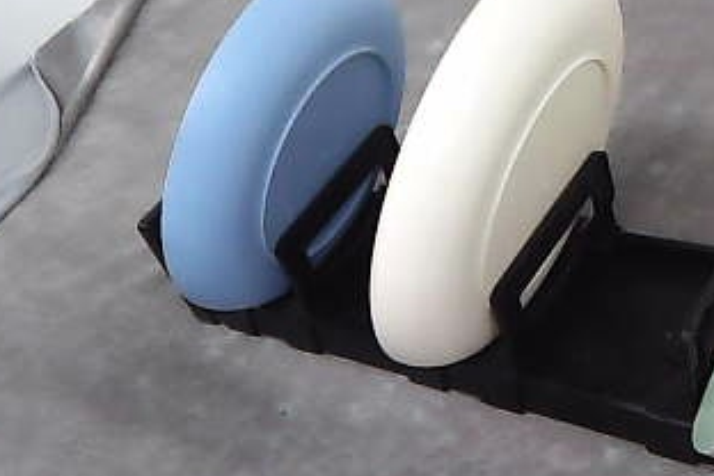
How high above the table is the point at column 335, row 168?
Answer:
around 7.7 centimetres
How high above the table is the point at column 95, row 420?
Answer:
around 0.0 centimetres
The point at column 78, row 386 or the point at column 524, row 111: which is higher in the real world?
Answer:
the point at column 524, row 111
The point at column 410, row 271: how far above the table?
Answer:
around 12.1 centimetres
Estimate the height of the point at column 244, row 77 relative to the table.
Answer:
around 17.2 centimetres
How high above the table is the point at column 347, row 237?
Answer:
around 2.8 centimetres
